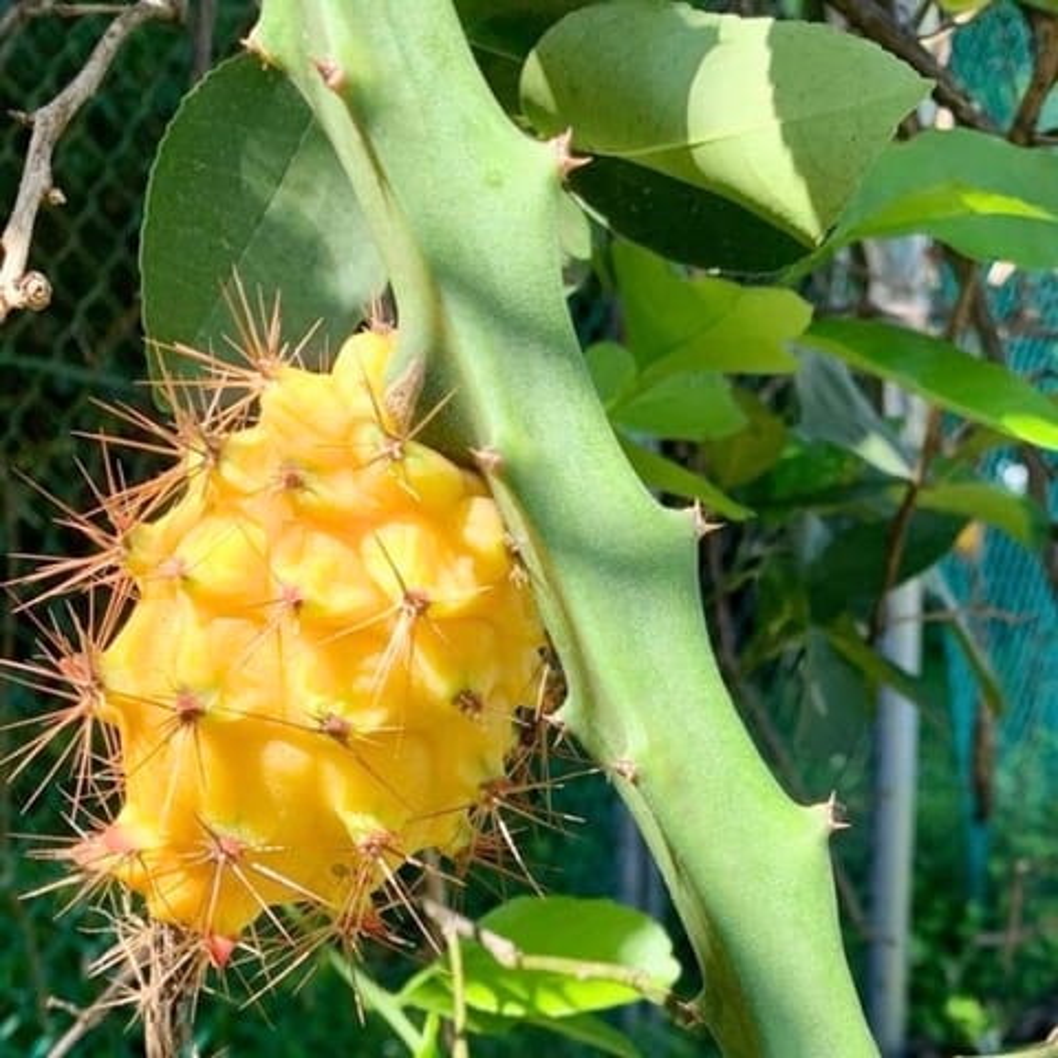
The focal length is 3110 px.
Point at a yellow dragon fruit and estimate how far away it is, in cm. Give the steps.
Location: (305, 660)
Edges: (221, 964), (389, 333)
Size in pixels = √((389 − 221)² + (964 − 333)²) = 653 px
Physical size ≈ 10.0 cm
Distance from the camera = focal length × physical size ÷ size in pixels = 3110 × 10.0 ÷ 653 = 47.6 cm
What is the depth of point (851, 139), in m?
0.513
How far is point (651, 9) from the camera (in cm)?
52.8
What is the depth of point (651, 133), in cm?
52.8
